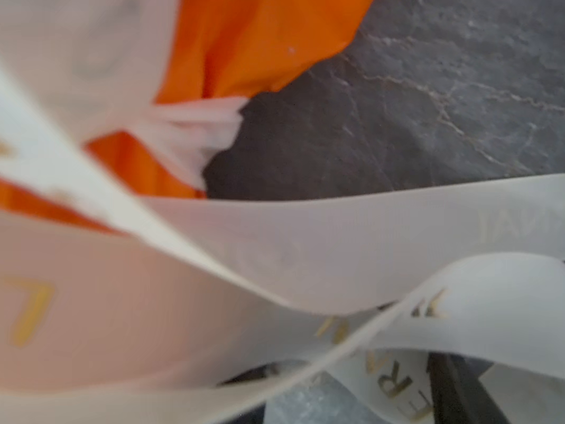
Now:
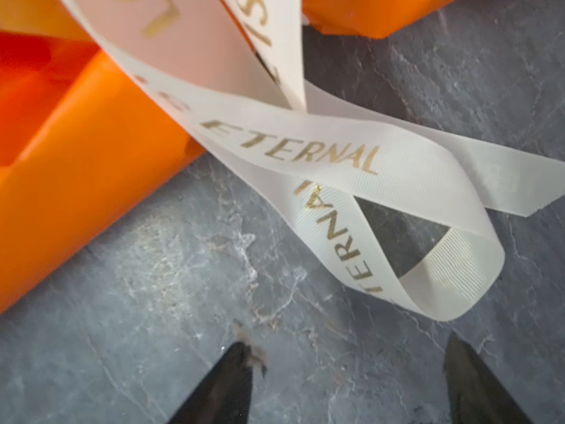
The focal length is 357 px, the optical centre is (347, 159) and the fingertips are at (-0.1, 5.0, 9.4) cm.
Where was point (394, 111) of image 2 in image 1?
[414, 104]
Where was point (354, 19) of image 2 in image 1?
[300, 52]
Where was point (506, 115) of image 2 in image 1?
[556, 13]
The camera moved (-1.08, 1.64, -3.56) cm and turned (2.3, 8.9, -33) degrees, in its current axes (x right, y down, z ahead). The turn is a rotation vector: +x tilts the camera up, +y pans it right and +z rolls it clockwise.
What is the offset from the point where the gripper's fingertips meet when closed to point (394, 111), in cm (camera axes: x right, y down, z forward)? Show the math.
Same point in image 1: (414, 104)
Lens distortion: small
Without the rotation = (414, 104) rotated by (-2.3, -8.9, 33) degrees = (375, 148)
Shift in y = 148 - 111 = 37 px
Pixels from centre = 148 - 159 = -11 px
Depth = (focal length × move down - pixels from centre × move ahead) / shift = (357 × 1.64 - (-11) × (-3.56)) / 37 = (585.48 - 39.16) / 37 = 546.32 / 37 = 14.8 cm
Right of the camera ≈ 1.9 cm
Down from the camera ≈ -1.8 cm
From the fingertips = (right, down, depth) - fingertips = (1.9, -1.8, 14.8) - (-0.1, 5.0, 9.4) = (2.0, -6.8, 5.4) cm
Between the fingers? no
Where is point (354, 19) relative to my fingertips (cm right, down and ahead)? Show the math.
Same point in image 1: (300, 52)
Lens distortion: small
Without the rotation = (300, 52) rotated by (-2.3, -8.9, 33) degrees = (309, 41)
Shift in x = 309 - 354 = -45 px
Pixels from centre = 309 - 347 = -38 px
Depth = (focal length × move right - pixels from centre × move ahead) / shift = (357 × (-1.08) - (-38) × (-3.56)) / (-45) = (-385.56 - 135.28) / (-45) = -520.84 / (-45) = 11.6 cm
Right of the camera ≈ 0.2 cm
Down from the camera ≈ -4.2 cm
From the fingertips = (right, down, depth) - fingertips = (0.2, -4.2, 11.6) - (-0.1, 5.0, 9.4) = (0.3, -9.2, 2.2) cm
Between the fingers? no
